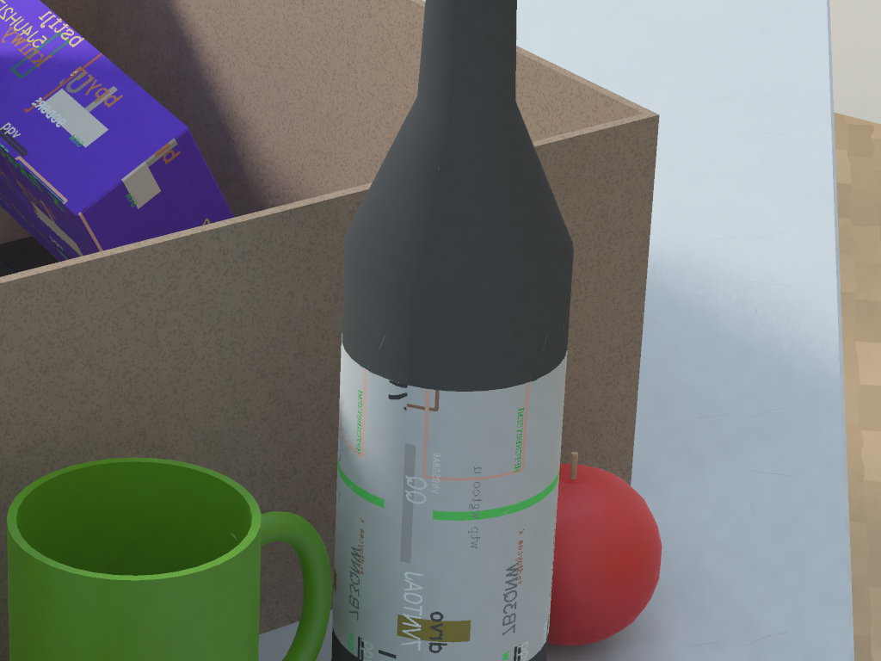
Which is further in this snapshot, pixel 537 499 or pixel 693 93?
pixel 693 93

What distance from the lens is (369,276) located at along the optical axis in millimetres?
1037

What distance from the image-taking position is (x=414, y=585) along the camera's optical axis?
1072 millimetres

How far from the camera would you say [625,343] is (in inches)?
49.23

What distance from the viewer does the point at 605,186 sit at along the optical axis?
1211 mm

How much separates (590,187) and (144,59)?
0.363 metres

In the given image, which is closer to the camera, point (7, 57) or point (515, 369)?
point (515, 369)

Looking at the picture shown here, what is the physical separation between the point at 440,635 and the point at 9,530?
0.155 m

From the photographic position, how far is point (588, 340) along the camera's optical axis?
4.057ft

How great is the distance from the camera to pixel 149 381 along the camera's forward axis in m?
1.108

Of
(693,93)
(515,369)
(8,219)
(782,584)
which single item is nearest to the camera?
(515,369)

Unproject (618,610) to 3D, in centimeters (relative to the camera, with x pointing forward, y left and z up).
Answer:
(116.2, -6.5, -10.2)

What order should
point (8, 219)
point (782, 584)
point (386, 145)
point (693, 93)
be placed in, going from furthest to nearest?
point (693, 93) → point (8, 219) → point (386, 145) → point (782, 584)

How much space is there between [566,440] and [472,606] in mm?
186

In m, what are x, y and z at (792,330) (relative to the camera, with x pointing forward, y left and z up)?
(1.446, -0.160, 0.000)

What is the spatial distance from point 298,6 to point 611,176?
23.2cm

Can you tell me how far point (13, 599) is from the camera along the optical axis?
102.8 centimetres

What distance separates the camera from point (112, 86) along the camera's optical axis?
134.1 cm

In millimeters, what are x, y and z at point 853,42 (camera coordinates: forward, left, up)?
(3903, -505, 352)

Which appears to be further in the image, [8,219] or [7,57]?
[8,219]

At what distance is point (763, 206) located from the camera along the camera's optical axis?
1.574 metres

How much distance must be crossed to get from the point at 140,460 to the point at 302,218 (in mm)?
112

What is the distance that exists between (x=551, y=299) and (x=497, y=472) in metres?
0.061
